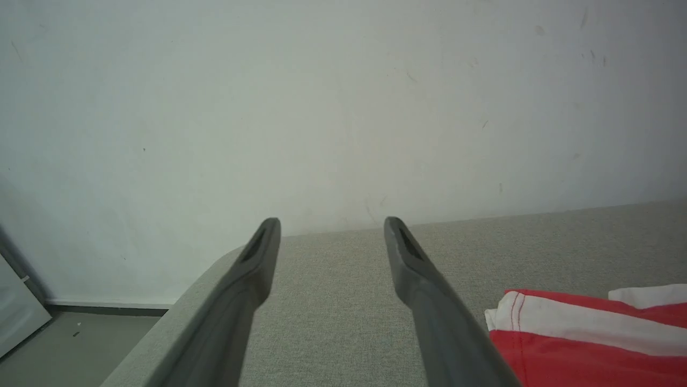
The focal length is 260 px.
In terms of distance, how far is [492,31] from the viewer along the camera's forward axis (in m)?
0.364

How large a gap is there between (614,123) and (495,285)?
1.173ft

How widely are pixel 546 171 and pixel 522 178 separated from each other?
3.8cm

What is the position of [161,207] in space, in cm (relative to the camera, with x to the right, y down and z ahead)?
(-43.3, 5.2, 62.1)

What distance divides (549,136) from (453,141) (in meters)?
0.148

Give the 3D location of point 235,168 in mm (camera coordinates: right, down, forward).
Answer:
(-218, -35, 534)

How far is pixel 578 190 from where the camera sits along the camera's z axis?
0.444m

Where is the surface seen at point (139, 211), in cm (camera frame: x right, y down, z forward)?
(-50.4, 6.3, 64.2)

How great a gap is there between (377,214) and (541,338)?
0.343 metres

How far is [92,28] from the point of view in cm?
45.9

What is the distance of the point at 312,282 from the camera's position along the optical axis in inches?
13.68

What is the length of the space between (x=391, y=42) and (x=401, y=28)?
0.023 meters

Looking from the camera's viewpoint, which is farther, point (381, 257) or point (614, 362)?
point (381, 257)

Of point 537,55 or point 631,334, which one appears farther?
point 537,55

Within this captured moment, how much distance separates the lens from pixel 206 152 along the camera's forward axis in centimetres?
53.0

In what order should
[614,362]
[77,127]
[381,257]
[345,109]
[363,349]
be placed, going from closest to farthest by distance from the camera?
1. [614,362]
2. [363,349]
3. [381,257]
4. [345,109]
5. [77,127]

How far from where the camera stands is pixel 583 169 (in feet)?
1.407

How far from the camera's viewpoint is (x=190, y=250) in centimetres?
66.7

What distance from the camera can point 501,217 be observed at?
0.368 metres

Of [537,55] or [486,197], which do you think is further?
[486,197]

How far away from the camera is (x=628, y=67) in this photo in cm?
35.6

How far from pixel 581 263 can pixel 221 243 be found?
2.152ft

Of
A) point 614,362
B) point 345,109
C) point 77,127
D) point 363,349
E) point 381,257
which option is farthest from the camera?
point 77,127
